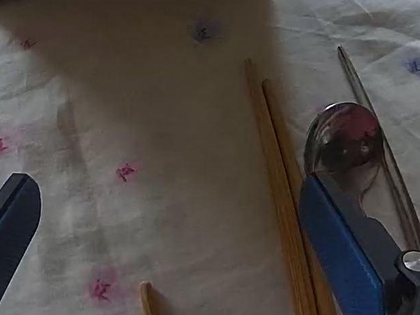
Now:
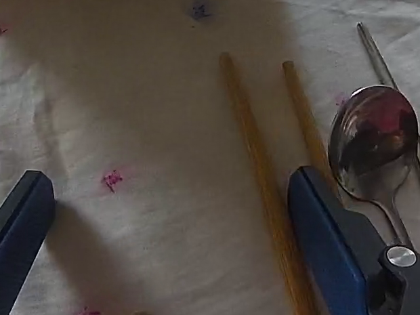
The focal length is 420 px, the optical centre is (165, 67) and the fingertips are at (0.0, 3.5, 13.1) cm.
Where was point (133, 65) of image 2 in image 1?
[144, 76]
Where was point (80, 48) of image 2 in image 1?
[100, 60]
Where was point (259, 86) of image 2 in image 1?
[252, 97]
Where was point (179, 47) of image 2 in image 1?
[184, 62]
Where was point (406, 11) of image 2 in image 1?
[385, 36]
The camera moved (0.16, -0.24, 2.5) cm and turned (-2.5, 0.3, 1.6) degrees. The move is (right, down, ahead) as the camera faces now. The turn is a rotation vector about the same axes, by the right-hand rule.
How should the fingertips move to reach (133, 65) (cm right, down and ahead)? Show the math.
In image 1: (144, 76)
Lens distortion: small
With the camera's turn undone = (144, 76) rotated by (2.5, -0.3, -1.6) degrees = (142, 58)
Shift in x = 142 − 133 = 9 px, too small to triangulate
Depth ≈ 13.9 cm
Right of the camera = (x − centre x) × depth ÷ focal length = (133 − 165) × 13.9 ÷ 420 = -1.1 cm
Down from the camera = (y − centre y) × depth ÷ focal length = (65 − 67) × 13.9 ÷ 420 = -0.1 cm
From the fingertips = (right, down, depth) − fingertips = (-1.1, -0.1, 13.9) − (0.0, 3.5, 13.1) = (-1.1, -3.6, 0.8) cm
Between the fingers? no
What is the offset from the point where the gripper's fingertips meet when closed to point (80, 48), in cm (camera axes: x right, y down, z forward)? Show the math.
In image 1: (100, 60)
Lens distortion: small
With the camera's turn undone = (100, 60) rotated by (2.5, -0.3, -1.6) degrees = (97, 43)
Shift in x = 97 − 80 = 17 px
Pixels from centre = 97 − 165 = -68 px
Depth = (focal length × move right − pixels from centre × move ahead) ÷ shift = (420 × 0.16 − (-68) × 2.5) ÷ 17 = (67.2 − (-170)) ÷ 17 = 237.2 ÷ 17 = 14.0 cm
Right of the camera = (x − centre x) × depth ÷ focal length = (80 − 165) × 14.0 ÷ 420 = -2.8 cm
Down from the camera = (y − centre y) × depth ÷ focal length = (48 − 67) × 14.0 ÷ 420 = -0.6 cm
From the fingertips = (right, down, depth) − fingertips = (-2.8, -0.6, 14.0) − (0.0, 3.5, 13.1) = (-2.8, -4.1, 0.9) cm
Between the fingers? no
